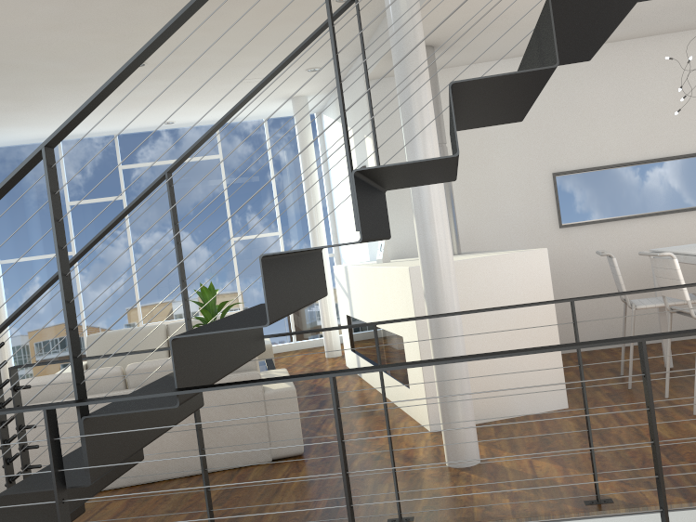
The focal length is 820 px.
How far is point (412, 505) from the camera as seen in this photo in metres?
3.08

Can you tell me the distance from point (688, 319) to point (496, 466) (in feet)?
10.2

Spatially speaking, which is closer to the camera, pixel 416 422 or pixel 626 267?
pixel 416 422

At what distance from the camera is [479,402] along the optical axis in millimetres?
4226

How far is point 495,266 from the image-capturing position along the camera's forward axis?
13.9ft

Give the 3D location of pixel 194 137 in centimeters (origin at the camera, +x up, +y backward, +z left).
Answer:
(126, -839, 156)

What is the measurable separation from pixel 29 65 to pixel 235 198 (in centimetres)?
337

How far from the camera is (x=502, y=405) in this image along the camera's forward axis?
4.25m

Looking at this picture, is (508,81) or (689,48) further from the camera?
(689,48)

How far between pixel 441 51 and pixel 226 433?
2.96 meters

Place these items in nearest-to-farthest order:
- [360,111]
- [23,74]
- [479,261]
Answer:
[479,261]
[23,74]
[360,111]

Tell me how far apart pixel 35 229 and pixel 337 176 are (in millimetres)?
3027

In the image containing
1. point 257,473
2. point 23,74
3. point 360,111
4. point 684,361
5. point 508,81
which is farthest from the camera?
point 360,111

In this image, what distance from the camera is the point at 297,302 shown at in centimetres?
231

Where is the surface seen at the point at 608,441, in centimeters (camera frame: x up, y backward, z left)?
(-78, -358, -113)

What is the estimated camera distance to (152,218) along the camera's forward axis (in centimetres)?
832

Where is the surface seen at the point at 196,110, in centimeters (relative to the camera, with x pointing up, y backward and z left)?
(138, -750, 138)

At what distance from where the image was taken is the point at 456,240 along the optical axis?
5.30 meters

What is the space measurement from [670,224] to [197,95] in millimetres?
3864

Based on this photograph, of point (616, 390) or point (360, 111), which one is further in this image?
point (360, 111)

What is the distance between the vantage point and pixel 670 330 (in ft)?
13.8

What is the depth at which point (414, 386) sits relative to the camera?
440cm

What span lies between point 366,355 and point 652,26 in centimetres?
301
